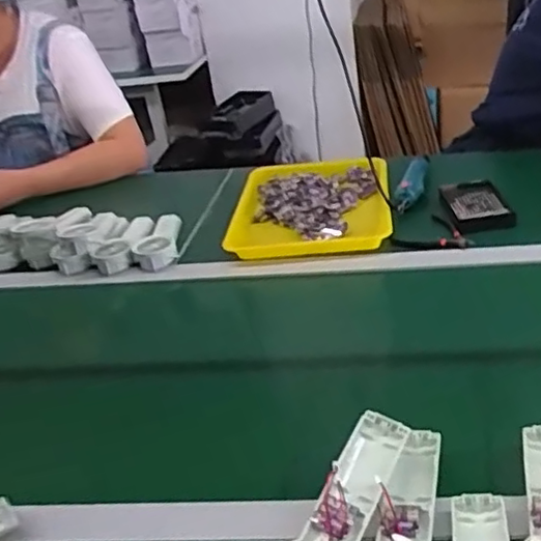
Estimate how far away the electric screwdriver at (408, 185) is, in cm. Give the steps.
Edges: (427, 158), (397, 212)
Physical size across the line of sight ≈ 10.2 cm
Apparent size = √((427 - 397)² + (212 - 158)²) = 62 px
Focal length ≈ 660 px
Distance from the camera = focal length × physical size / apparent size = 660 × 10.2 / 62 = 108.6 cm
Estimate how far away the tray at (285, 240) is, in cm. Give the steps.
Edges: (222, 239), (393, 224)
Physical size across the line of sight ≈ 28.2 cm
Apparent size = √((393 - 222)² + (239 - 224)²) = 172 px
Distance from the camera = focal length × physical size / apparent size = 660 × 28.2 / 172 = 108.2 cm
